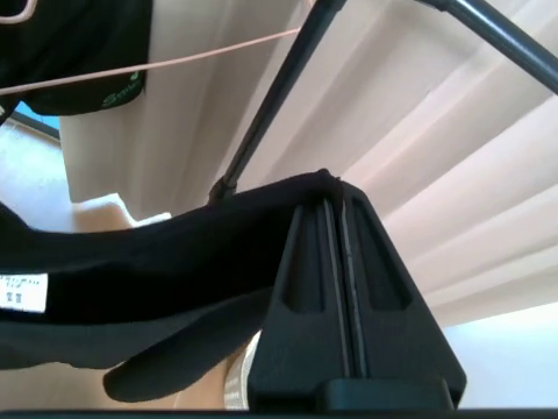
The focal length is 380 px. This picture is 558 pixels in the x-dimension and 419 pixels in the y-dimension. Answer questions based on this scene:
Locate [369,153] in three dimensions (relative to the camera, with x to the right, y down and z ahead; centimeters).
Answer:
(18.9, -11.9, 77.9)

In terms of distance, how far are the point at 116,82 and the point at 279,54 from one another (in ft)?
0.94

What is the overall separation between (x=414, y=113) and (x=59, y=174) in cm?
109.9

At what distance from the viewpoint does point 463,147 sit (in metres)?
0.69

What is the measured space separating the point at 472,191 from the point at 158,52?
2.237ft

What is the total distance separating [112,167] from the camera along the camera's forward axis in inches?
44.27

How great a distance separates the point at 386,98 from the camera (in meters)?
0.66

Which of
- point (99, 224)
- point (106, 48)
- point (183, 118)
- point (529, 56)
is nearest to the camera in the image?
point (529, 56)

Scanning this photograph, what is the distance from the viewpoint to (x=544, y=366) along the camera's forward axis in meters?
0.89

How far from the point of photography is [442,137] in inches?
27.09

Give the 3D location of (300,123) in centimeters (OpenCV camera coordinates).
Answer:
(4.5, -17.5, 77.0)

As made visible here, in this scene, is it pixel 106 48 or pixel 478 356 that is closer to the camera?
pixel 106 48

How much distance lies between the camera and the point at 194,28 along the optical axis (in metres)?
0.63

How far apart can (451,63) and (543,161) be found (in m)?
0.26

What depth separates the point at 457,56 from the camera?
0.55 metres

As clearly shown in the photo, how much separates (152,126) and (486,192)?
76.6cm

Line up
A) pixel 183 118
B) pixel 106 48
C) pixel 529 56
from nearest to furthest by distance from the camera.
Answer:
pixel 529 56 < pixel 106 48 < pixel 183 118

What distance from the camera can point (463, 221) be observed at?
2.766ft

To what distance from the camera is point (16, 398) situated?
980 millimetres

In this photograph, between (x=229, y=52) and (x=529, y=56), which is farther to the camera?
(x=229, y=52)

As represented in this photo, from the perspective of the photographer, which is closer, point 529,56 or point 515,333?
point 529,56

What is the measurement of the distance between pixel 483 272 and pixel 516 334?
200mm

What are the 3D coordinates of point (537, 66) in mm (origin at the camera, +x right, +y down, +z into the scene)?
(188, -104, 260)
